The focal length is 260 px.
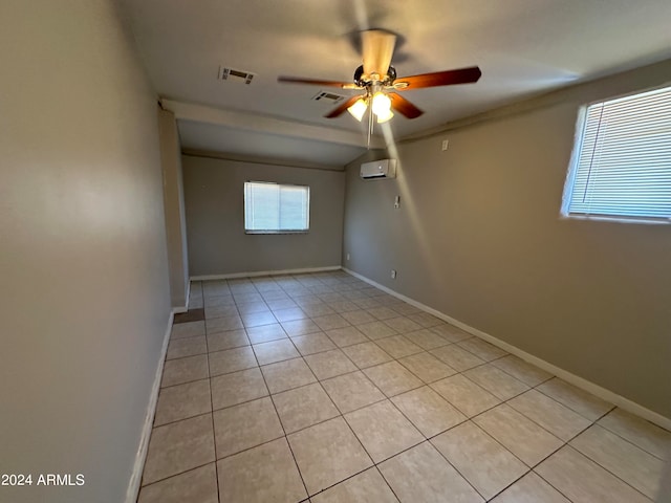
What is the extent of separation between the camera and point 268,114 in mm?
3018

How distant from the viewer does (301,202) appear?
4.97 metres

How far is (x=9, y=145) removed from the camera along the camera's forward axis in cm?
52

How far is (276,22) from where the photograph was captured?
4.90 feet

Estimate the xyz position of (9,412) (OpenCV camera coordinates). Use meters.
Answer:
(-0.62, 0.31, 0.49)

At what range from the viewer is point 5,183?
502 mm

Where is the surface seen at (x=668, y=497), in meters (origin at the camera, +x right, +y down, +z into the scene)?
(0.82, 0.61, 0.64)

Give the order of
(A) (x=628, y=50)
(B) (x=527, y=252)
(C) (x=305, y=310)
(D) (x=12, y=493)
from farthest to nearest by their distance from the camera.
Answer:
(C) (x=305, y=310) > (B) (x=527, y=252) > (A) (x=628, y=50) > (D) (x=12, y=493)

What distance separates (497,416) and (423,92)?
8.63ft

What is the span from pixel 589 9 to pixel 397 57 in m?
0.98

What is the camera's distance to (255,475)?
4.39ft

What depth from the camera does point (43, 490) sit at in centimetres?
58

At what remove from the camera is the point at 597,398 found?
6.55ft

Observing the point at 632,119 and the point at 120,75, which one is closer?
the point at 120,75

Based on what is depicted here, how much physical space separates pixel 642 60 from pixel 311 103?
2444mm

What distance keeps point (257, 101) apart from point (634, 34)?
2.75 metres

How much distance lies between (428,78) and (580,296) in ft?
6.76

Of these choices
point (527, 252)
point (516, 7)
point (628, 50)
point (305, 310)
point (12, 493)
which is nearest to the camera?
point (12, 493)

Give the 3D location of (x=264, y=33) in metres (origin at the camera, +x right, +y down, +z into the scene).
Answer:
(-0.44, -1.35, 1.59)

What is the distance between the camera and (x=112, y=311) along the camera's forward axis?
1.09 m

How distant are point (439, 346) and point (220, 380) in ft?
6.77

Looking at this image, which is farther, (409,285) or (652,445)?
(409,285)

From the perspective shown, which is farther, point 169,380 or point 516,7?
point 169,380
